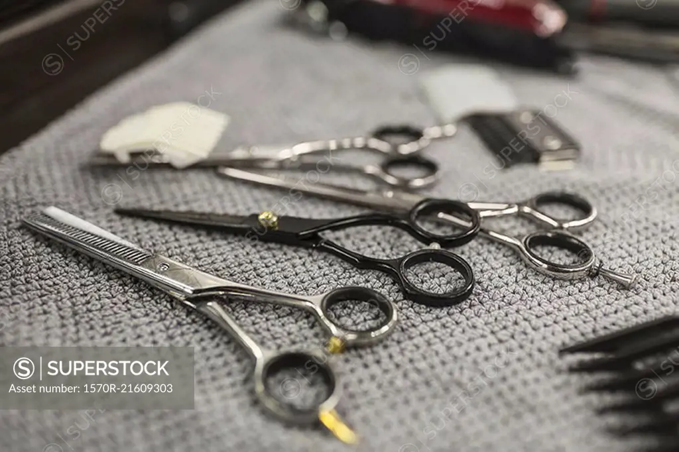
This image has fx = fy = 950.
The real-world distance between the scissor blade located at (121, 254) and the black-handled scissors located at (363, 261) is approximately 0.092 meters.
Of the scissor handle located at (287, 399) and the scissors located at (485, 212), the one sitting further away is the scissors.
The camera sees the black-handled scissors located at (363, 261) at a depth of 0.364 meters.
From the camera's viewpoint, the farther of the scissor blade located at (121, 254) and point (618, 87) is point (618, 87).
The distance separating the scissors located at (485, 212) and the scissor handle located at (287, 399) is roughly 0.125 meters.
The camera is separated from point (595, 219) by 0.397 meters.
Between point (91, 140) and point (461, 327), the greater distance from the camera belongs to point (91, 140).
